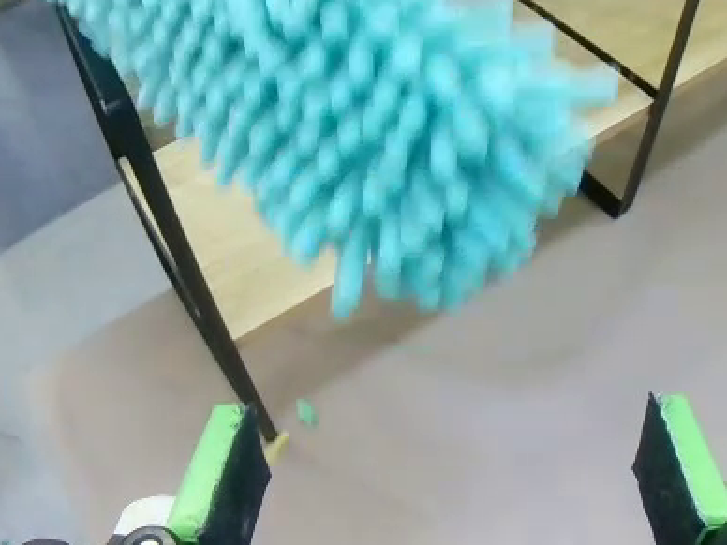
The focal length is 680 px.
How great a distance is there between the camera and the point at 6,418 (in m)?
1.245

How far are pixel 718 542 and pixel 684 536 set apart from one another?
15mm

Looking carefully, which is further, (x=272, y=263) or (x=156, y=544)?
(x=272, y=263)

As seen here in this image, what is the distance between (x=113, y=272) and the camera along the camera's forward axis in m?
1.426

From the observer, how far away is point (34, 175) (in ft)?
5.695

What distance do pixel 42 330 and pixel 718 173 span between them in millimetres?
1306

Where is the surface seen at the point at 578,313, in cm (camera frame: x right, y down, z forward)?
(19.4, 3.9, 59.5)

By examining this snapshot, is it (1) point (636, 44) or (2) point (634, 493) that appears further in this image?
(1) point (636, 44)

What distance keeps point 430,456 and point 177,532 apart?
1.488 ft

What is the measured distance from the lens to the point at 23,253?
148.9 cm

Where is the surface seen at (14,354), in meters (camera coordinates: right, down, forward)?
(-0.754, 0.182, 1.329)

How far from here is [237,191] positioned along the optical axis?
0.488m

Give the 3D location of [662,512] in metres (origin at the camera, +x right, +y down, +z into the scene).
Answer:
(0.055, 0.046, 0.114)

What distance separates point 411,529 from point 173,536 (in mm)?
439

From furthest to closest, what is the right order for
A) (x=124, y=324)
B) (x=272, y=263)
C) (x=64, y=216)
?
(x=64, y=216) > (x=124, y=324) > (x=272, y=263)

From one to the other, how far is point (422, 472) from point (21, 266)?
1.274 meters

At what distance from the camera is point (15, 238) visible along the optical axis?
1.613 metres

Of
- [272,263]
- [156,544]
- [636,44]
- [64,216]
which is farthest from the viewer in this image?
[64,216]

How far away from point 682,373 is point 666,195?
210 millimetres

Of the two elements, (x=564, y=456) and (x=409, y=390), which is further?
(x=409, y=390)

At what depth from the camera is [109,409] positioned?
22.58 inches

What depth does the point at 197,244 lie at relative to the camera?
465 mm

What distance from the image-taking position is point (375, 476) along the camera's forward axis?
0.528 m
